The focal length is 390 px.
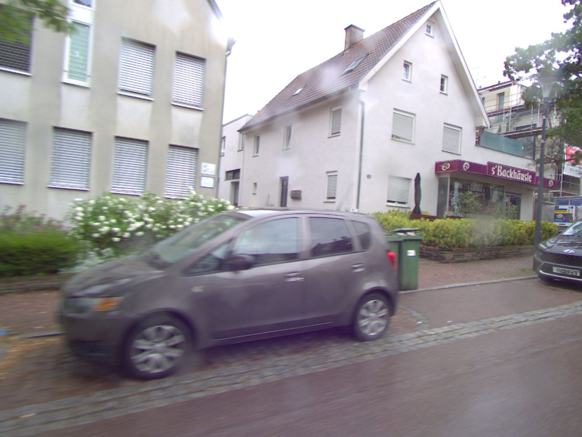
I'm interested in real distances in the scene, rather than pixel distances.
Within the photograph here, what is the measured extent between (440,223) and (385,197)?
14.5 feet

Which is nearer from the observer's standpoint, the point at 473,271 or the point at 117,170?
the point at 473,271

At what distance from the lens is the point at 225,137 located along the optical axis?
88.6ft

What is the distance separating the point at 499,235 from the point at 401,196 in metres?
4.45

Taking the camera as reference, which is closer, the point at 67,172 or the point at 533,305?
the point at 533,305

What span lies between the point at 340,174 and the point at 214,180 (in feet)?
18.0

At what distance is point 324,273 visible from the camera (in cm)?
447

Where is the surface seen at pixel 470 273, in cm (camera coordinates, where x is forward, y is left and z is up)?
(926, -431, -125)

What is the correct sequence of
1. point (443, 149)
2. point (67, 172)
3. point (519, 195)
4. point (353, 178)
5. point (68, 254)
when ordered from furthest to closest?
point (519, 195)
point (443, 149)
point (353, 178)
point (67, 172)
point (68, 254)

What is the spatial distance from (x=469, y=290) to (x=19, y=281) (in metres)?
7.98

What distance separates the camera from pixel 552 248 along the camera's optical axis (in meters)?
8.42

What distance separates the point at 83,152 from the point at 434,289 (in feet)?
32.1

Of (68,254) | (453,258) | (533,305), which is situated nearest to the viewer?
(68,254)

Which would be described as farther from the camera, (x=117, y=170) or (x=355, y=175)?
(x=355, y=175)

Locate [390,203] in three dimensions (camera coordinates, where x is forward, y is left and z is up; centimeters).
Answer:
(1629, -421, 59)

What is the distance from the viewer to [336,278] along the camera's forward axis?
14.9 ft

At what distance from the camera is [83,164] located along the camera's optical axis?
36.1 feet

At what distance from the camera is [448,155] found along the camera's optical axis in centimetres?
1798

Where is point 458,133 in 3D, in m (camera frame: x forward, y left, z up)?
(18.36, -7.97, 3.90)

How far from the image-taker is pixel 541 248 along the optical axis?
8604mm

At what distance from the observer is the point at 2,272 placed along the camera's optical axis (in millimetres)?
6643

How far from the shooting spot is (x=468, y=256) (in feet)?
39.5

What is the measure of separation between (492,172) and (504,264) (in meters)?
8.37
